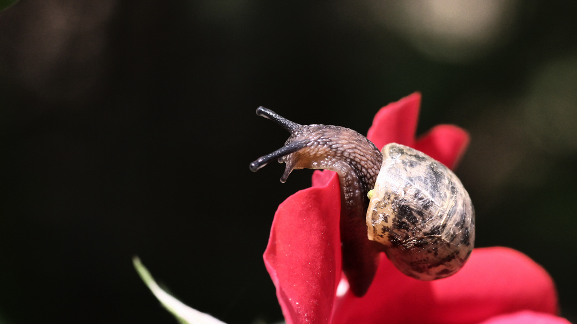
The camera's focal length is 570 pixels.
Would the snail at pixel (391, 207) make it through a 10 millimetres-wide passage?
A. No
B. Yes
A.
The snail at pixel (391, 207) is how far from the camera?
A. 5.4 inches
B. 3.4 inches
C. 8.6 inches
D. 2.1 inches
B.
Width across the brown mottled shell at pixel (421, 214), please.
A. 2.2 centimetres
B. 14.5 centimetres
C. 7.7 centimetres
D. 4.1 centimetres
A.
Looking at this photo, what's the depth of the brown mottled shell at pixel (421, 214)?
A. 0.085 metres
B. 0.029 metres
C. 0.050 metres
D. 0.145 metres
A.
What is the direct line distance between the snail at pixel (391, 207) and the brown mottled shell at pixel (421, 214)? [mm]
4 millimetres
